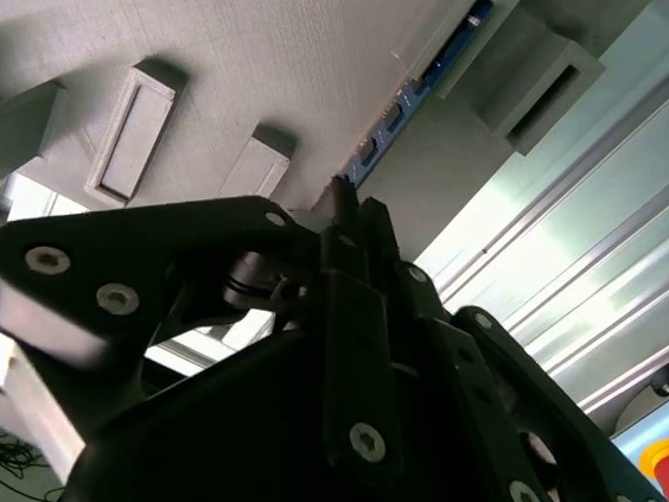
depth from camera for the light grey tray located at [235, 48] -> 164 mm.
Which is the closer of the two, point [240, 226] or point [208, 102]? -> Point [240, 226].
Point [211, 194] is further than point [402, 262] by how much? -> 68 mm.
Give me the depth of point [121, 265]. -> 78 mm.
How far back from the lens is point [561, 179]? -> 197 mm.
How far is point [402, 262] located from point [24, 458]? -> 1982 mm.
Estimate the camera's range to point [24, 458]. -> 1600 mm.
